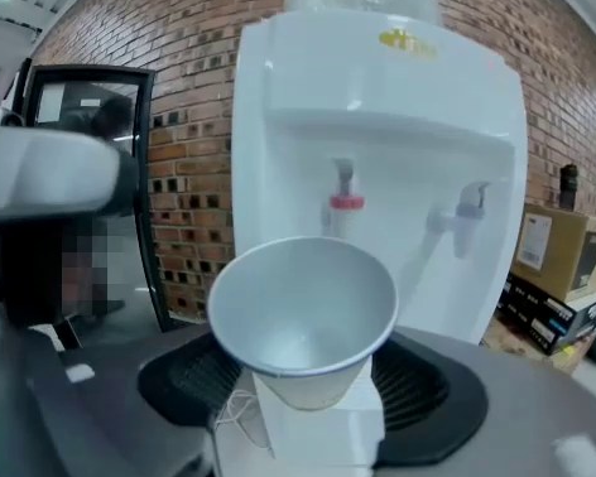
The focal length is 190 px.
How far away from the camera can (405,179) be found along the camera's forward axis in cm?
13.8

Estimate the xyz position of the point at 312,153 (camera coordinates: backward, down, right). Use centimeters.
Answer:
(-13.8, -6.5, 1.1)

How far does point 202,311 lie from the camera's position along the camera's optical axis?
72.3cm

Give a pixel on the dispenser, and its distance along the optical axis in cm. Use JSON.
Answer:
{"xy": [381, 102], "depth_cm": 11.6}

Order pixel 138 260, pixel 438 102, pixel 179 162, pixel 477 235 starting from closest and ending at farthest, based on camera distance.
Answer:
1. pixel 438 102
2. pixel 477 235
3. pixel 138 260
4. pixel 179 162

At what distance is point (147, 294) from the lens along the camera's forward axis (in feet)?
1.685

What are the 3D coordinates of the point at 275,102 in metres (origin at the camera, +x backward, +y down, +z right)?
(-0.126, -0.103, -0.018)

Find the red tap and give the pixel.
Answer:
[345, 200]

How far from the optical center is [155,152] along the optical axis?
0.562 meters

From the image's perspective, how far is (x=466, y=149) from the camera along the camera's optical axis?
0.379 ft

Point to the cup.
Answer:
(304, 317)

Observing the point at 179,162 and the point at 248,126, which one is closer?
the point at 248,126

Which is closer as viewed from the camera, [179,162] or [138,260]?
[138,260]

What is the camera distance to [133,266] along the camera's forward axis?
1.601ft

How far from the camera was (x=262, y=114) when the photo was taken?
0.129 m

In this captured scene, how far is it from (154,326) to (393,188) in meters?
0.778

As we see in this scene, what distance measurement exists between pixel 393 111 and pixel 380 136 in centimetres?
2.3

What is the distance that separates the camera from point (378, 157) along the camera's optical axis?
0.134m

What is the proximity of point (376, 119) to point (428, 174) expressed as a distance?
2.41 inches

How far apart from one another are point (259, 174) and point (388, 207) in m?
0.111
